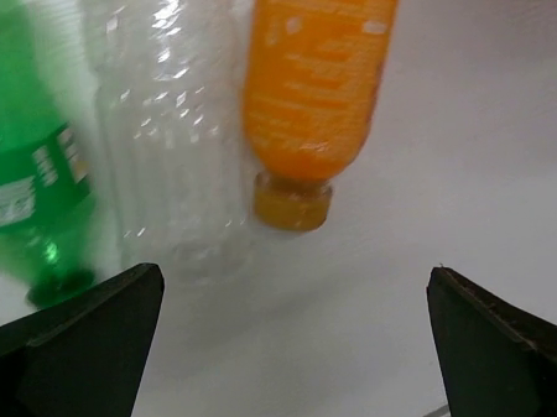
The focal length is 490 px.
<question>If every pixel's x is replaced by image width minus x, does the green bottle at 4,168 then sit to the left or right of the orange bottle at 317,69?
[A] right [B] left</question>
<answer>[A]</answer>
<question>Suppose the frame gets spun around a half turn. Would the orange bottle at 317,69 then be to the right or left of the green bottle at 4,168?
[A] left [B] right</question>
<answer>[A]</answer>
